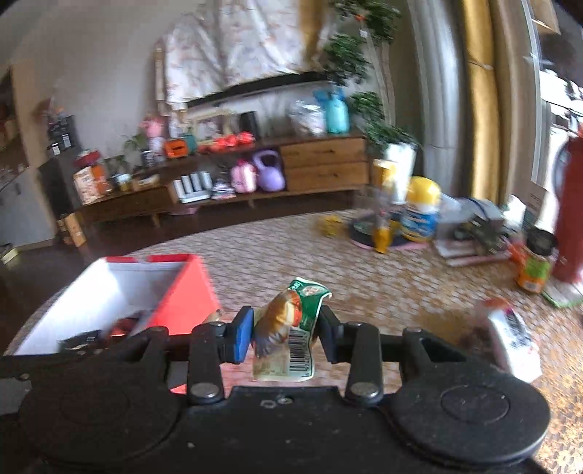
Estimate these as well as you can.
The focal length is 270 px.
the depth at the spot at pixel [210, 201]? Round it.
About 1.8 m
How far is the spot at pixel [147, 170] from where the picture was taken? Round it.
About 1.8 m
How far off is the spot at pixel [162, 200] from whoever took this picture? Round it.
About 1.8 m
